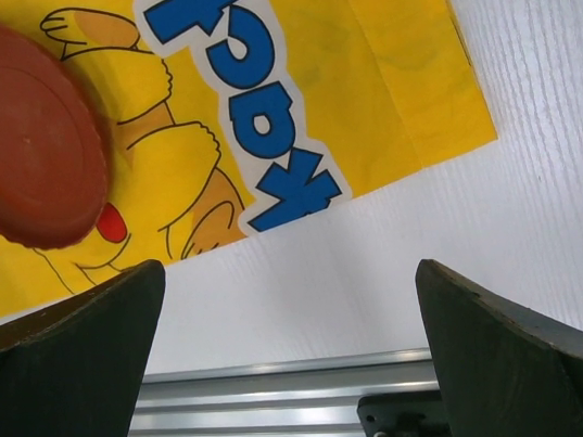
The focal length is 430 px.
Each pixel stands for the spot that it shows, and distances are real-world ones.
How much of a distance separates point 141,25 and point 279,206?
0.145 meters

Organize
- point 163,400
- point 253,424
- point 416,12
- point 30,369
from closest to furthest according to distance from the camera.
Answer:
point 30,369 < point 416,12 < point 253,424 < point 163,400

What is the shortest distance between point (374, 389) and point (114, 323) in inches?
10.86

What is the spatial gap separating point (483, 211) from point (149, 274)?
203 millimetres

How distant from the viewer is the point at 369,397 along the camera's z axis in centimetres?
34.1

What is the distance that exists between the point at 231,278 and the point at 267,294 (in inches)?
1.20

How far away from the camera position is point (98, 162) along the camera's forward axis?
0.311 m

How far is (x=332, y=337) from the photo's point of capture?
0.331m

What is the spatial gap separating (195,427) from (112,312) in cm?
36.9

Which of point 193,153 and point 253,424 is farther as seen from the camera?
point 253,424

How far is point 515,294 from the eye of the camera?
0.273 meters

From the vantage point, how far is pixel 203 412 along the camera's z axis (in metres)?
0.411

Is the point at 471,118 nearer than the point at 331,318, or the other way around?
the point at 471,118

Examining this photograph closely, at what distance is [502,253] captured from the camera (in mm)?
263

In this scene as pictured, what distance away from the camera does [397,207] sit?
10.63 inches

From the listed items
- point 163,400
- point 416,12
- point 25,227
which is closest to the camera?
point 416,12

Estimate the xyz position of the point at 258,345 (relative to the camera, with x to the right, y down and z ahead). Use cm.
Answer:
(-2.7, 10.5, 35.7)

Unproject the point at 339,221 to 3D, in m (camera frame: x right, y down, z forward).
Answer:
(0.032, 0.002, 0.286)

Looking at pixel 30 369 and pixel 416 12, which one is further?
pixel 416 12

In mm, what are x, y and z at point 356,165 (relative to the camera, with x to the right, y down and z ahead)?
(41, -33, 265)

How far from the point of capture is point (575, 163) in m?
0.230

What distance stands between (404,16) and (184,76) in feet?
0.458

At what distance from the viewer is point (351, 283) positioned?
304 millimetres
